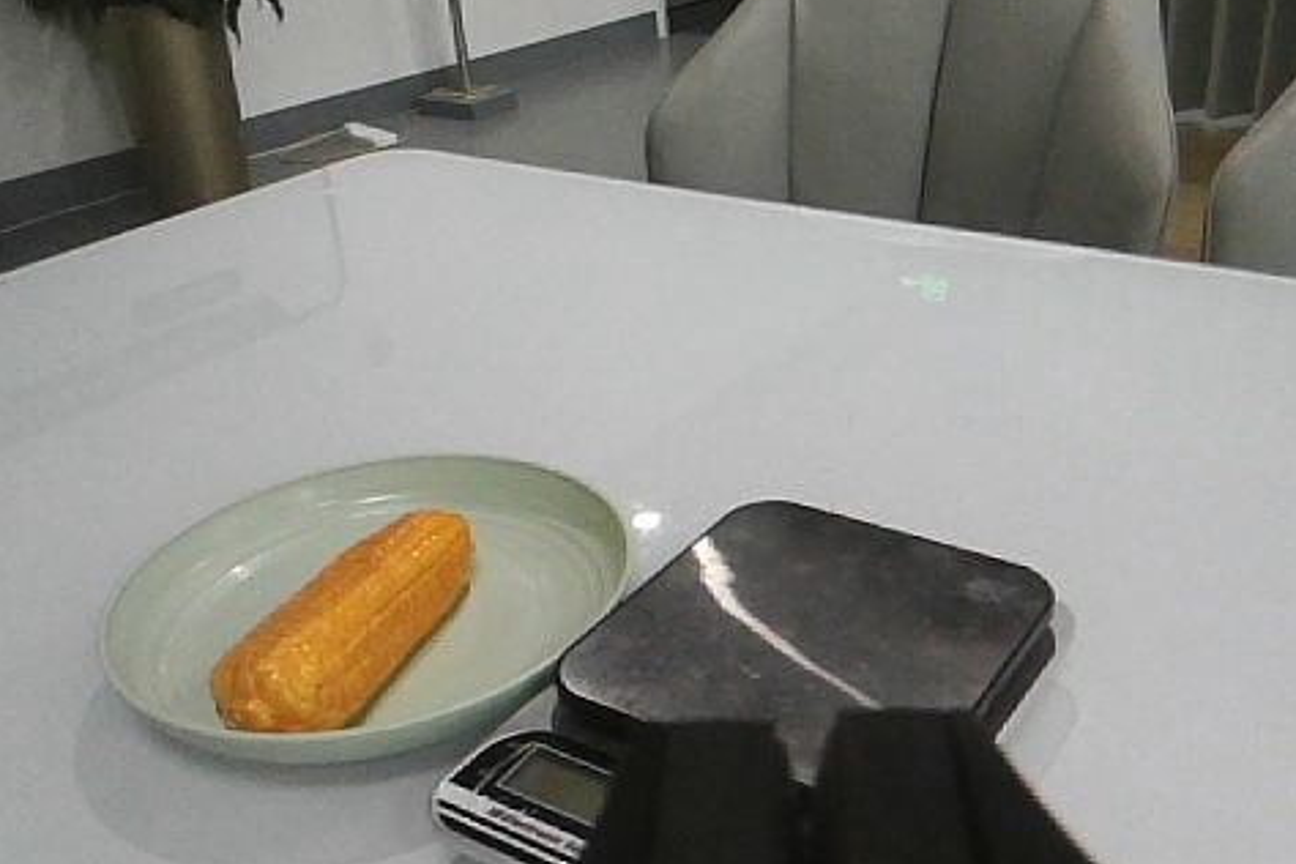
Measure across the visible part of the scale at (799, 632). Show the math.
Physical size ≈ 20.8 cm
Edge pixels: (463, 761), (1020, 566)
Apparent size = √((1020 − 463)² + (761 − 566)²) = 590 px
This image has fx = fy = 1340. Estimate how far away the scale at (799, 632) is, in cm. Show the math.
Depth = focal length × physical size ÷ apparent size = 1340 × 20.8 ÷ 590 = 47.2 cm
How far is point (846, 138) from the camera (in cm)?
126.5
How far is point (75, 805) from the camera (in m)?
0.458
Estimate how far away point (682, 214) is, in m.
1.016
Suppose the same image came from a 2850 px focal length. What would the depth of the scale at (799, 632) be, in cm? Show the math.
Depth = focal length × physical size ÷ apparent size = 2850 × 20.8 ÷ 590 = 100.5 cm
